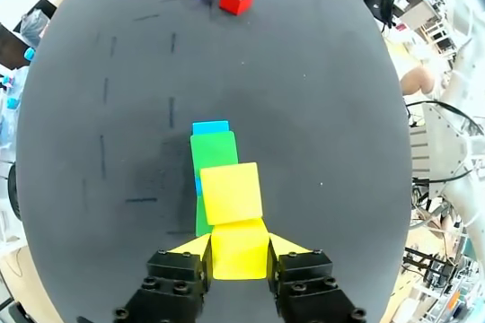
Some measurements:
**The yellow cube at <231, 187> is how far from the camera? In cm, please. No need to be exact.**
In this image, the depth of the yellow cube at <231, 187> is roughly 10 centimetres.

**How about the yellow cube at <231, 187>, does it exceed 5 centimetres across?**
no

